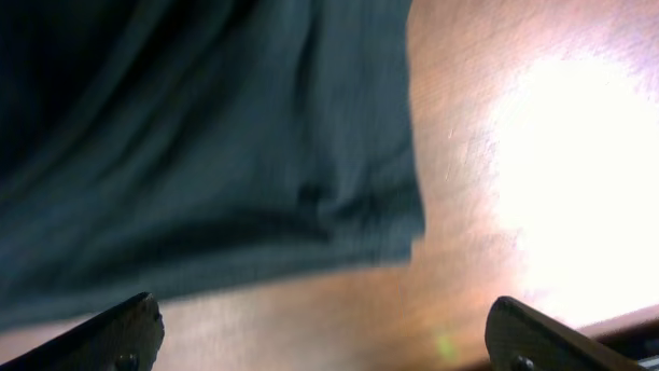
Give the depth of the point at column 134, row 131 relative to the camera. 188 mm.
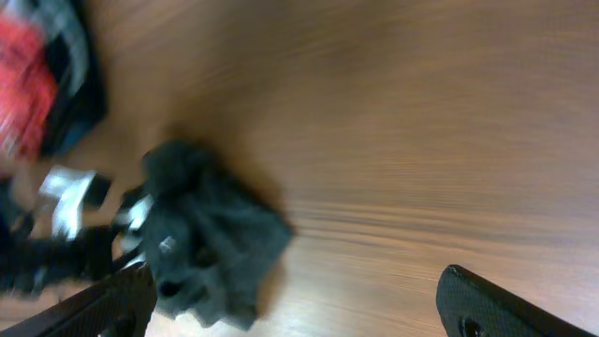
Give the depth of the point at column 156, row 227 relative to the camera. 350 mm.
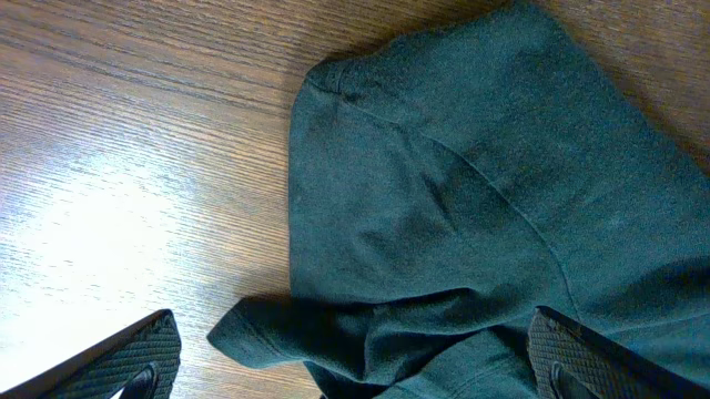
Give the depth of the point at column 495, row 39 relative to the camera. 142 mm.
